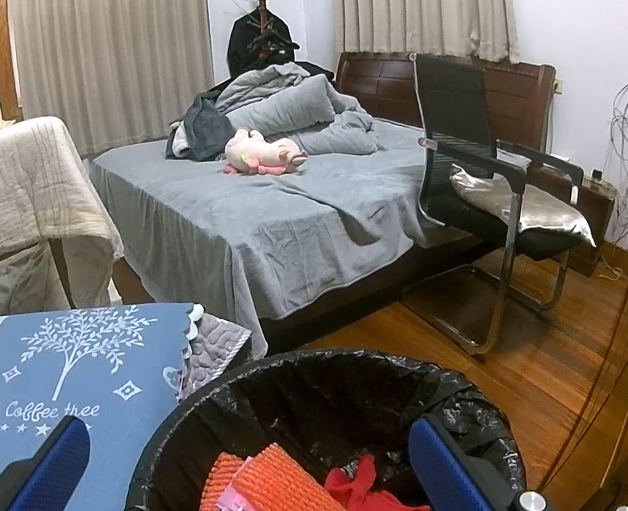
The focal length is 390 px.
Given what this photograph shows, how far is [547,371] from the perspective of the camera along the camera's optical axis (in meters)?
1.124

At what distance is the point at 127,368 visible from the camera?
41.1cm

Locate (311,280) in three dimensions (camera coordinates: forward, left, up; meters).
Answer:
(1.115, 0.007, -0.070)

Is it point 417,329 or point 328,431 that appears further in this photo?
point 417,329

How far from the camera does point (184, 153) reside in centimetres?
174.3

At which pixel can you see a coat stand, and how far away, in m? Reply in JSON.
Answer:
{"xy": [266, 34], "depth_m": 2.735}

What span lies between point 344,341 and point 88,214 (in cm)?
86.8

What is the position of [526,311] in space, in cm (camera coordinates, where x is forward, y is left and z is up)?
(143.9, -88.5, -19.6)

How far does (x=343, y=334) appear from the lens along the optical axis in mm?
1288

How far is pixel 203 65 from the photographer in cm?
272.1

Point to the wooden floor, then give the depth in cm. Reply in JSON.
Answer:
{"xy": [554, 341], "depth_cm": 126.8}

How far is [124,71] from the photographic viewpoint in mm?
2335

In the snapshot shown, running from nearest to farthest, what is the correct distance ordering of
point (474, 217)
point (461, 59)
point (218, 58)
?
point (474, 217)
point (461, 59)
point (218, 58)

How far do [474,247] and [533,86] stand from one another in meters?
1.153

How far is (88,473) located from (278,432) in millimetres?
213

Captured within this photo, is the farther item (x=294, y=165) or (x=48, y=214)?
(x=294, y=165)

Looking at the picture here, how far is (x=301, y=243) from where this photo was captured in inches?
41.80

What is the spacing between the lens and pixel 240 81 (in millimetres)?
1799

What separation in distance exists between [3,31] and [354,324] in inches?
109.47

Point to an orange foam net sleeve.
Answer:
(299, 507)

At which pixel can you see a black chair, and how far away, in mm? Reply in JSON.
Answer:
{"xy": [485, 162], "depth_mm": 1010}
